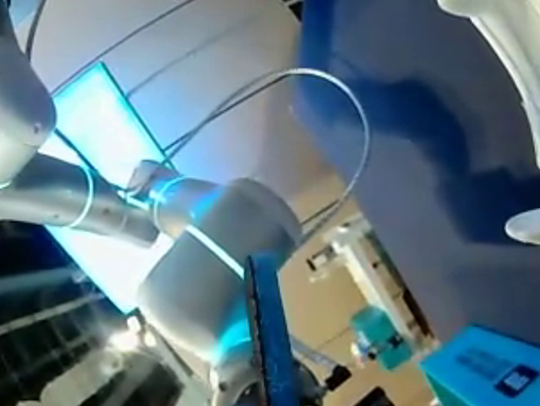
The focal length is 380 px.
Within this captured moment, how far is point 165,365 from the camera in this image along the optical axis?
20.373 feet

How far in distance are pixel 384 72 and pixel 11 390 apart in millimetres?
5155

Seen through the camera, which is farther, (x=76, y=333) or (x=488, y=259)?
(x=76, y=333)

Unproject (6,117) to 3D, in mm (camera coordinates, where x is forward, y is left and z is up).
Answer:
(300, 256, 94)

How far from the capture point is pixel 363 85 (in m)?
0.563

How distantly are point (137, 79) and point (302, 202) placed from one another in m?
1.273

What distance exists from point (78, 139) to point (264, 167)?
109.5 centimetres

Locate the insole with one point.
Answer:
(273, 345)

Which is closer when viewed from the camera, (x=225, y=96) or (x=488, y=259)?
(x=488, y=259)

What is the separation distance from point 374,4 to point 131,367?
22.172 feet

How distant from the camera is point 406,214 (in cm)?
70.6

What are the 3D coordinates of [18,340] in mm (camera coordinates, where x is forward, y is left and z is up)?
(4153, 3520, -1716)

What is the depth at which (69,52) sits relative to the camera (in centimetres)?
209.2

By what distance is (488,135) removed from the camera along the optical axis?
34.9 cm

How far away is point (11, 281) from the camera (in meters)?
4.657

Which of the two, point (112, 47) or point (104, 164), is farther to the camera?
point (112, 47)

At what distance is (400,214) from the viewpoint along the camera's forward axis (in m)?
0.729

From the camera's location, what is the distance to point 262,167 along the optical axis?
87.94 inches
